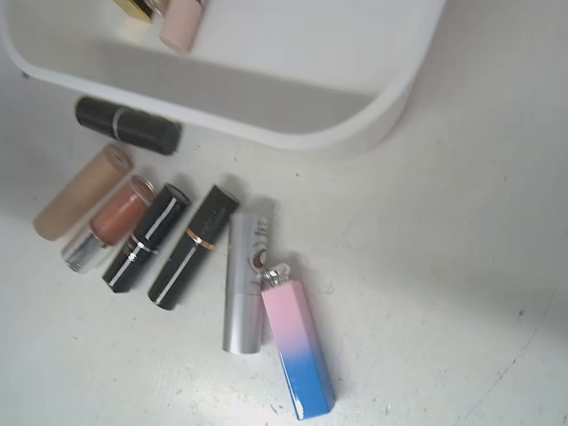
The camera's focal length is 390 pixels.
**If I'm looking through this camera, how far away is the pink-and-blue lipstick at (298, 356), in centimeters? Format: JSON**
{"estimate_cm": 20.1}

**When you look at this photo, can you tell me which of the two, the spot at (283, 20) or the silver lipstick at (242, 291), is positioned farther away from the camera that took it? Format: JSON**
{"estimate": "spot at (283, 20)"}

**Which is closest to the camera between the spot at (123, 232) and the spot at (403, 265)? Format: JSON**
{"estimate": "spot at (403, 265)"}

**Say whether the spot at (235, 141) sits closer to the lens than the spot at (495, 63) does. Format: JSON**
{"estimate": false}

